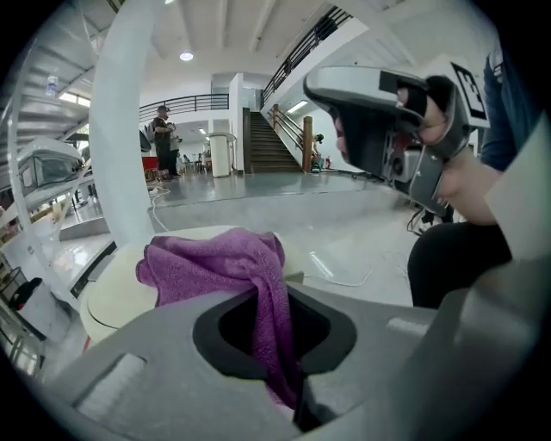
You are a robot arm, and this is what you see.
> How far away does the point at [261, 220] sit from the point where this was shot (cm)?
94.1 cm
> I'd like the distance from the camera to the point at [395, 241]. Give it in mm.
823 mm
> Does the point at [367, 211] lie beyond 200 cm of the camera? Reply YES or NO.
NO
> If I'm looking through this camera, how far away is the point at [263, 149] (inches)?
122.3 in
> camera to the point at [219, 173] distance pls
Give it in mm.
2084 mm
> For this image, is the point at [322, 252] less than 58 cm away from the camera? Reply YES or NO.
NO
